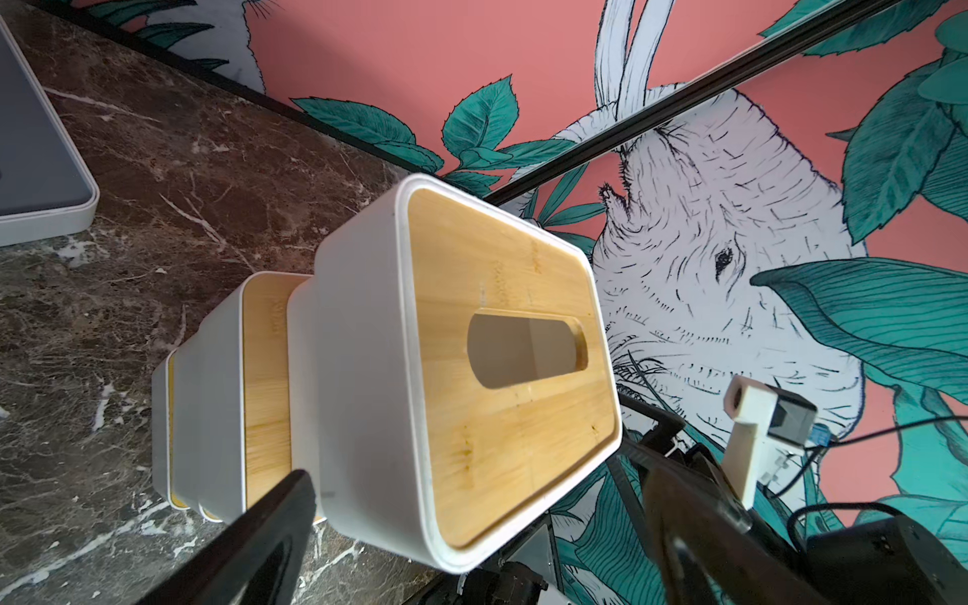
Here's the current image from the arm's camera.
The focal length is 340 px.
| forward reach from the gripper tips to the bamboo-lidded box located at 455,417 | 1.0 inches |
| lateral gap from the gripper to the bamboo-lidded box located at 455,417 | left 0.3 inches |
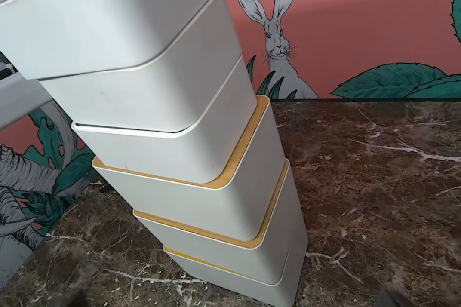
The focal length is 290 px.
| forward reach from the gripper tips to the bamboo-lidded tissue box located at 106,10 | 4.9 inches |
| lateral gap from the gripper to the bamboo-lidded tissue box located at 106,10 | left 2.9 inches |
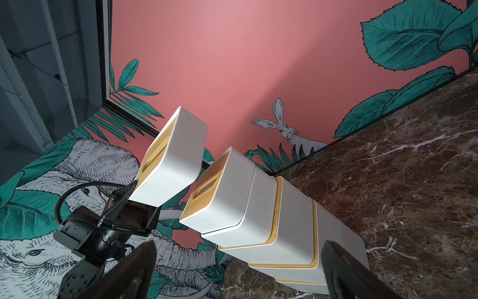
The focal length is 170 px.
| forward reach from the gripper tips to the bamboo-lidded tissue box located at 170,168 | 5.2 inches |
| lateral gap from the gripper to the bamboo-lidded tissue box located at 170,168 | left 3.6 inches |
